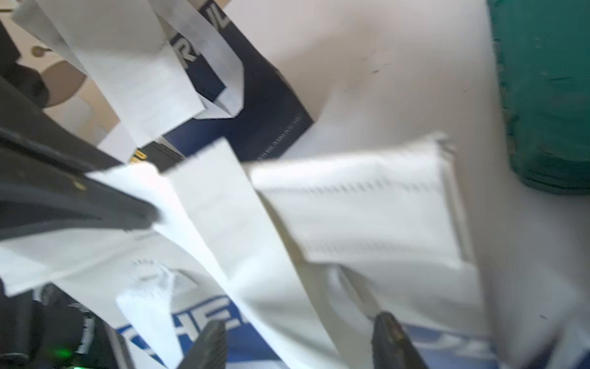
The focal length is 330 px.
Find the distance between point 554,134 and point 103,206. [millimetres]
296 mm
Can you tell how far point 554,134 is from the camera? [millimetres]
249 mm
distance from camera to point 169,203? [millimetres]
108 mm
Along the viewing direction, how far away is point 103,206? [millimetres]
112 mm
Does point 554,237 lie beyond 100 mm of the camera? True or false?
true
